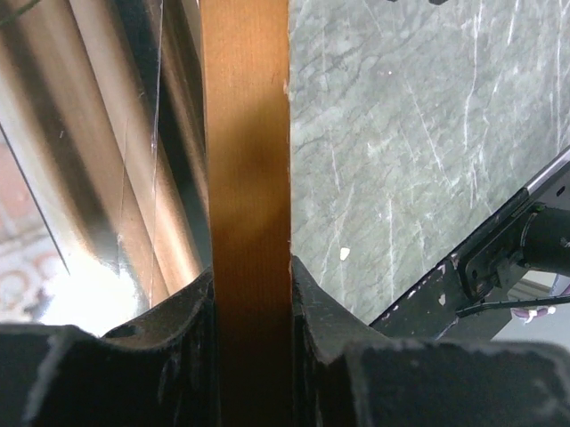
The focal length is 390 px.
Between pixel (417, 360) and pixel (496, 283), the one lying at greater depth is pixel (496, 283).
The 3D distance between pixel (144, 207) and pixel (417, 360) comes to 0.208 m.
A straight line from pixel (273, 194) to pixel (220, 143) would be 0.018 m long.
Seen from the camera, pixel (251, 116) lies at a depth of 0.091 m.
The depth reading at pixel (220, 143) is 0.091 m.
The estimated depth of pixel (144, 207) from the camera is 0.219 m.
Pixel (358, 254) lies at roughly 0.307 m from the camera.
